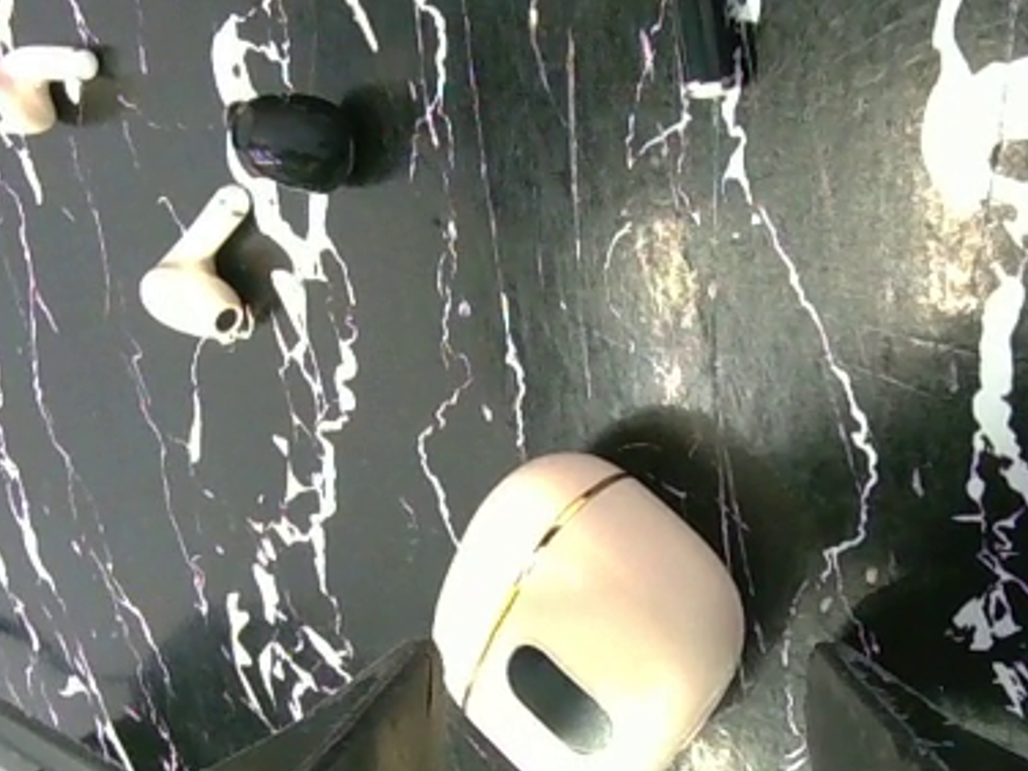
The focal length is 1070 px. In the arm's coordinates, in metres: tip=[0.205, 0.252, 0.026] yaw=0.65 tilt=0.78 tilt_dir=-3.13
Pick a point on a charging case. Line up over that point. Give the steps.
Charging case: pixel (586, 627)
Spot straight below the gripper: (618, 670)
Offset right in the picture ≈ -0.003 m
Offset up in the picture ≈ 0.007 m
Picture right, in the arm's axes = (cos(yaw), sin(yaw)) = (cos(0.65), sin(0.65)) = (0.796, 0.605)
Picture up, in the arm's axes = (-sin(yaw), cos(yaw)) = (-0.605, 0.796)
Move = offset right * picture right + offset up * picture up = -0.003 * (0.796, 0.605) + 0.007 * (-0.605, 0.796) = (-0.007, 0.004) m
Target = tip + move = (0.205, 0.252) + (-0.007, 0.004) = (0.198, 0.256) m
Length of the move = sqrt((-0.007)^2 + 0.004^2) = 0.008 m
Lined up already (within 0.02 m)? 0.008 < 0.02, so yes
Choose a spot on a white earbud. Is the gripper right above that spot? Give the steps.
White earbud: pixel (4, 97)
Spot straight below the gripper: (618, 670)
Offset right in the picture ≈ -0.155 m
Offset up in the picture ≈ 0.071 m
Picture right, in the arm's axes = (cos(yaw), sin(yaw)) = (cos(0.65), sin(0.65)) = (0.796, 0.605)
Picture up, in the arm's axes = (-sin(yaw), cos(yaw)) = (-0.605, 0.796)
Move = offset right * picture right + offset up * picture up = -0.155 * (0.796, 0.605) + 0.071 * (-0.605, 0.796) = (-0.166, -0.037) m
Target = tip + move = (0.205, 0.252) + (-0.166, -0.037) = (0.039, 0.215) m
Length of the move = sqrt((-0.166)^2 + (-0.037)^2) = 0.170 m
Lined up (within 0.02 m)? 0.170 >= 0.02, so no
